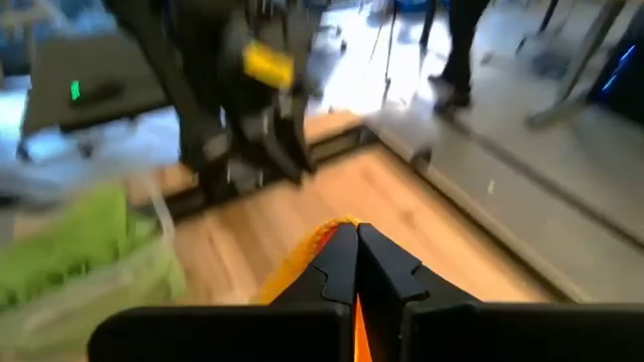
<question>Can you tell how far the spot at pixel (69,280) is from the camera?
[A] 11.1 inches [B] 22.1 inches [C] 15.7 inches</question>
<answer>C</answer>
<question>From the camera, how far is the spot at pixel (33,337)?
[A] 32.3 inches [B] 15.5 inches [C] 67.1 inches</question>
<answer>B</answer>
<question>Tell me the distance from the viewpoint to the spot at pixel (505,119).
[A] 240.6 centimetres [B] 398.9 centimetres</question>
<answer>A</answer>
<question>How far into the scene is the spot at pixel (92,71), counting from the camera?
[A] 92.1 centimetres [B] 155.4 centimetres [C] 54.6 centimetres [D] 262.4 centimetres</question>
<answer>A</answer>
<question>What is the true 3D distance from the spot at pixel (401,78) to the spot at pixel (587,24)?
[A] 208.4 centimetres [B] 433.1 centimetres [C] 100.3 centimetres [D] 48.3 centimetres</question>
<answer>A</answer>
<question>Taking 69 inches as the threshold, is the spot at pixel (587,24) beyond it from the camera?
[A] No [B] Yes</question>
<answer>B</answer>
